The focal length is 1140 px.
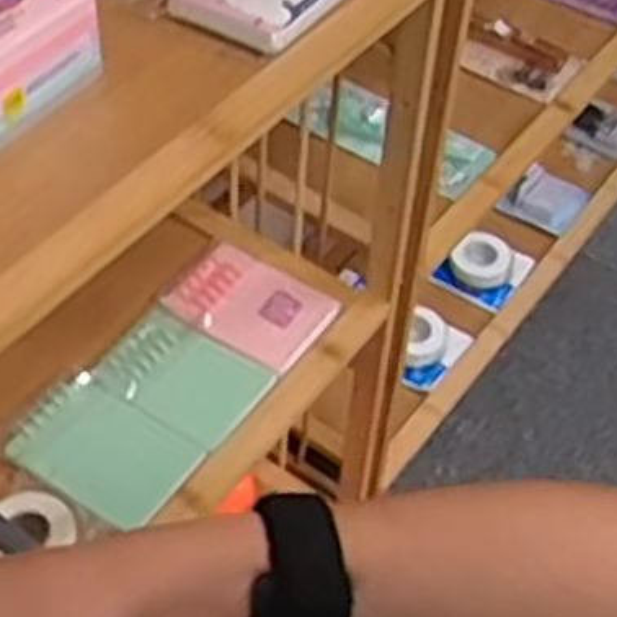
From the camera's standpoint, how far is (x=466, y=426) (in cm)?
125.1

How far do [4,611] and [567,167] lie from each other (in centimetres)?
114.1

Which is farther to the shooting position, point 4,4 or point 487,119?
point 487,119

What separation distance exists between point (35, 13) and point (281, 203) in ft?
1.418

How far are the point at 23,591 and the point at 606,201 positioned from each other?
1082 millimetres

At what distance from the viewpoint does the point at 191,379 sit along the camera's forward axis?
0.771 m

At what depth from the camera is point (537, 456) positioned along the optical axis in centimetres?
124.4

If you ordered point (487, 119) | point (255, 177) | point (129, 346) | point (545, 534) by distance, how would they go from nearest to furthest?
point (545, 534), point (129, 346), point (255, 177), point (487, 119)

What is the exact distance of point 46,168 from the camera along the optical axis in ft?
1.679

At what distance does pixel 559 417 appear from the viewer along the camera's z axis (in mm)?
1282

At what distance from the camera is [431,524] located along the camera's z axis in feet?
1.353

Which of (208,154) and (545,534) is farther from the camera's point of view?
(208,154)

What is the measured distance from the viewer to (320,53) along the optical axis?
555 mm

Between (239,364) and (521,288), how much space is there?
1.775ft

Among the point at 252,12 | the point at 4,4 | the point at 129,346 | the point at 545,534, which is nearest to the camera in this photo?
the point at 545,534

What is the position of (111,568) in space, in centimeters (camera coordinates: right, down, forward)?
(-6.7, 8.8, 39.5)

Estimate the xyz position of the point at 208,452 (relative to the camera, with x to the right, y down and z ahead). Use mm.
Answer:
(-63, 89, 718)

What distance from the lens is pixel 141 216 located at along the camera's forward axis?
472mm

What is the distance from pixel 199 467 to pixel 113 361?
11.0cm

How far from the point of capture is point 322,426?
1.098m

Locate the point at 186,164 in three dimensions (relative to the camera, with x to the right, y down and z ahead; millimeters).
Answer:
(-53, -63, 494)

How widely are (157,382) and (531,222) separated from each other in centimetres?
67.4
